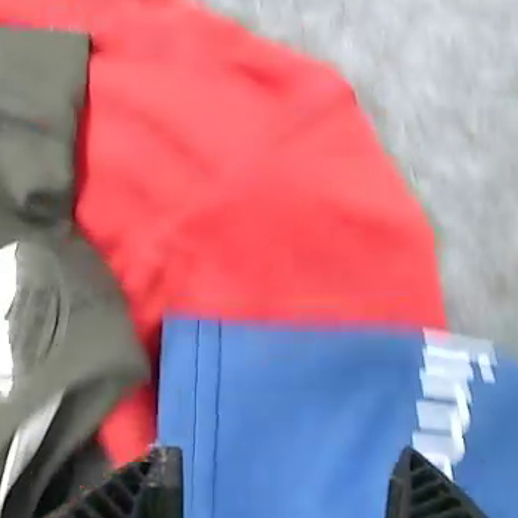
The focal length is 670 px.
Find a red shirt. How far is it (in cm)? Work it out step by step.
Pixel: (250, 183)
Edge pixels: (76, 219), (291, 51)
Span in the image = √((291 - 76)² + (219 - 51)²) = 273 px
True span ≈ 8.1 cm
Depth = focal length · true span / span in the image = 670 · 8.1 / 273 = 19.9 cm
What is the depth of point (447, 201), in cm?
20.2
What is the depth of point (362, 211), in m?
0.201
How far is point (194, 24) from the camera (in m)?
0.197
